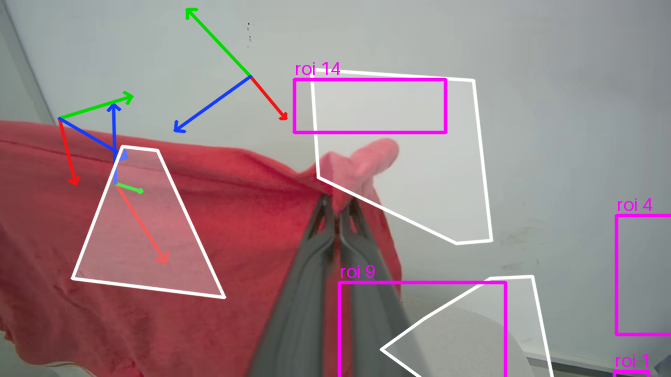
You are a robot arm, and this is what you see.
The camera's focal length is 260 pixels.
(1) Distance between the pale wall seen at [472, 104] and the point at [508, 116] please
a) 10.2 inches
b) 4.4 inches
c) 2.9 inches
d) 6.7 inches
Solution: c
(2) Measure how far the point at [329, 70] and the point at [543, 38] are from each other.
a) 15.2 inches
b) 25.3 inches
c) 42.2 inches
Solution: a
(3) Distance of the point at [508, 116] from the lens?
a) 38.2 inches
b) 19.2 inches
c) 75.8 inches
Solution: b
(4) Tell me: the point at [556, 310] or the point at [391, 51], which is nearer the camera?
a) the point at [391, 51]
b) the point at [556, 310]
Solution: a
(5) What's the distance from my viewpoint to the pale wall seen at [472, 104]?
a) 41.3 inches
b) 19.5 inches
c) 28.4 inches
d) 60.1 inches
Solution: b
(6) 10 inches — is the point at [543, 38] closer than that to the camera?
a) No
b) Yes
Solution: a
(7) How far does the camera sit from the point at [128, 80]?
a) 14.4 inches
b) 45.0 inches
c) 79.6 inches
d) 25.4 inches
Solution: d
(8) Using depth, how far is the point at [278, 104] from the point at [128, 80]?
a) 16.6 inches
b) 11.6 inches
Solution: a
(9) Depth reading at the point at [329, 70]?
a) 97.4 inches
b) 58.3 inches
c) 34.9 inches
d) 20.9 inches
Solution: d
